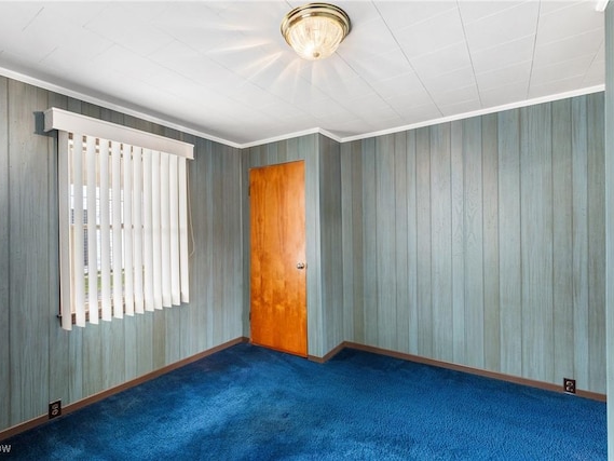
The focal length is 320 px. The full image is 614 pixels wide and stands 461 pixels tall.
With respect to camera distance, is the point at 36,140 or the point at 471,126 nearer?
the point at 36,140

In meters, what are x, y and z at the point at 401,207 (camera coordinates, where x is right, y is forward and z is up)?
(1.02, 3.46, 0.24)

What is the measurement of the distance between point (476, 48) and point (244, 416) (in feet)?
9.63

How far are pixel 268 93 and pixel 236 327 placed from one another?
2.74m

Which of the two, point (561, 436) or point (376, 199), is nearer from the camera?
point (561, 436)

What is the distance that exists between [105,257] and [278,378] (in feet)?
6.10

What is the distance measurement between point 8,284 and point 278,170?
2.54 metres

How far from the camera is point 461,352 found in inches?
124

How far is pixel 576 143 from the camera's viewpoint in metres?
2.66

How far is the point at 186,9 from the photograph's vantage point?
5.00 feet

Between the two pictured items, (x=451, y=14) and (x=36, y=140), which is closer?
(x=451, y=14)

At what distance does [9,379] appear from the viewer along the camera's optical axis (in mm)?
2045

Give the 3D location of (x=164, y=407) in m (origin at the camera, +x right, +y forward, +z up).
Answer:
(-1.13, 2.48, -1.40)

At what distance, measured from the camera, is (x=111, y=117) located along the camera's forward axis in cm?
265

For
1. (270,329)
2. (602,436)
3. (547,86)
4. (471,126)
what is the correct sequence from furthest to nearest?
(270,329) > (471,126) > (547,86) > (602,436)

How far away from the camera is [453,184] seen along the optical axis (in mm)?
3174

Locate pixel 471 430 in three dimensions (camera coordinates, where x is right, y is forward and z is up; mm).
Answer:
(1128, 2231, -1376)

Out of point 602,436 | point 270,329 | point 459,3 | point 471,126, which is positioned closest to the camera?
point 459,3

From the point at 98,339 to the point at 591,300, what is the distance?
157 inches

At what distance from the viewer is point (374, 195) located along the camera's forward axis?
362 cm

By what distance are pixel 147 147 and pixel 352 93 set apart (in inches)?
72.3

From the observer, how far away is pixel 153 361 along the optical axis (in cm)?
296

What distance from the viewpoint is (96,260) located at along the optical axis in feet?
8.07
